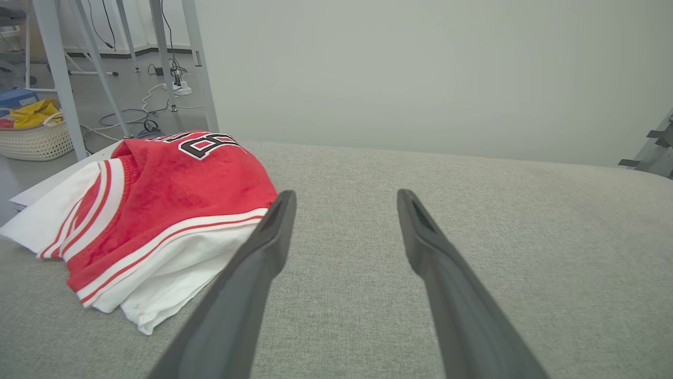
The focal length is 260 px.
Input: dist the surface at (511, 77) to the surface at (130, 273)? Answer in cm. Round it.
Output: 74 cm
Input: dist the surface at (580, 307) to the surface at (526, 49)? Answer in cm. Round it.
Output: 54 cm
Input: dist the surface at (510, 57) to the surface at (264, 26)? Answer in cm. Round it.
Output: 54 cm
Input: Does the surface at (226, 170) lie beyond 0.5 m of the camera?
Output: no
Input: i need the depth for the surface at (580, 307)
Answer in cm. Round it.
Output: 22 cm
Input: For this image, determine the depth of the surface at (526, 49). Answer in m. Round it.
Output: 0.53 m
